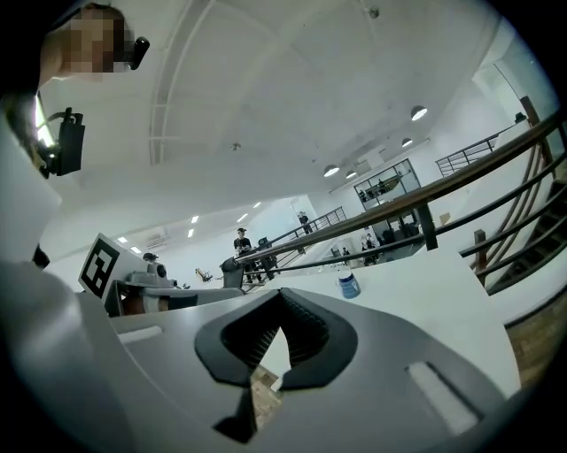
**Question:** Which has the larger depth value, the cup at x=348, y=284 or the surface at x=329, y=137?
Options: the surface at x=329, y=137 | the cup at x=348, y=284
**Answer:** the surface at x=329, y=137

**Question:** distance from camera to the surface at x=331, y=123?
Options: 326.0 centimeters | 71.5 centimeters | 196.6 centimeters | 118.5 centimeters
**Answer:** 326.0 centimeters

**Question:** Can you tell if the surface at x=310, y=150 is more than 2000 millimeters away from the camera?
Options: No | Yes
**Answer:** Yes

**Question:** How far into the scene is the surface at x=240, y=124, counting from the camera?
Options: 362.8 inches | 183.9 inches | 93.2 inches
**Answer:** 93.2 inches

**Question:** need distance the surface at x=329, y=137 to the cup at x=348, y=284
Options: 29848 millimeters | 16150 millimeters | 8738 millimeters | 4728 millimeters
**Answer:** 4728 millimeters

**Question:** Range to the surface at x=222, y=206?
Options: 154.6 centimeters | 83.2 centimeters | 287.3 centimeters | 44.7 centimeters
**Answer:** 287.3 centimeters

